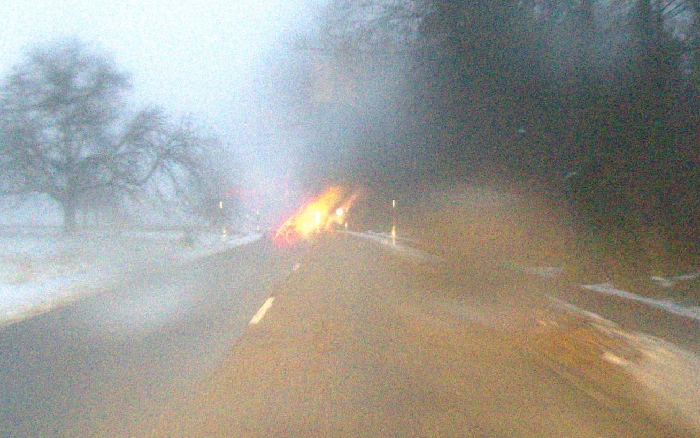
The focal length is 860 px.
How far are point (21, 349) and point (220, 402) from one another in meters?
4.09

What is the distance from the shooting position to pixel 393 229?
46.2m

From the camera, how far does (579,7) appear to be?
2472 cm

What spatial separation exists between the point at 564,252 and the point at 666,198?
5.03 metres

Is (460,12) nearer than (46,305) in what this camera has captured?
No

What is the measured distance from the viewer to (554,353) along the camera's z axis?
10.1 meters

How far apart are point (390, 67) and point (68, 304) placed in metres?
16.6

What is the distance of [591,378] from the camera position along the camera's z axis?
8.61 metres

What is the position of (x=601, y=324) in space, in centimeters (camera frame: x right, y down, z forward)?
(356, 142, 1218)

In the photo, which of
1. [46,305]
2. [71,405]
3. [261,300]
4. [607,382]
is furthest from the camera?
[261,300]

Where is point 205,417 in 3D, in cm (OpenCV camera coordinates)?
(-110, 145, 664)

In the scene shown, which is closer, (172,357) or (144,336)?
(172,357)

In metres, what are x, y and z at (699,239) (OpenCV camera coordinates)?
(7.53, 0.41, 18.54)

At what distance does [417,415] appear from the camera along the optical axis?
22.8ft

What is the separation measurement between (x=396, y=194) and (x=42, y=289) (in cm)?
2980

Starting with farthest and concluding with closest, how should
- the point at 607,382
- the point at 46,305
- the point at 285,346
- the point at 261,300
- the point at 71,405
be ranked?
the point at 261,300
the point at 46,305
the point at 285,346
the point at 607,382
the point at 71,405

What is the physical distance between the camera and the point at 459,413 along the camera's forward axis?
22.9 ft

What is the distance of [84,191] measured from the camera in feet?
148

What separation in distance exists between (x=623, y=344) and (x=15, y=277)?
48.3 feet

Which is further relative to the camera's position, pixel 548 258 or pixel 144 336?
pixel 548 258

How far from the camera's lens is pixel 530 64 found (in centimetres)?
2648

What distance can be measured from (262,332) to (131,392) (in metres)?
3.94

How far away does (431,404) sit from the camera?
722cm
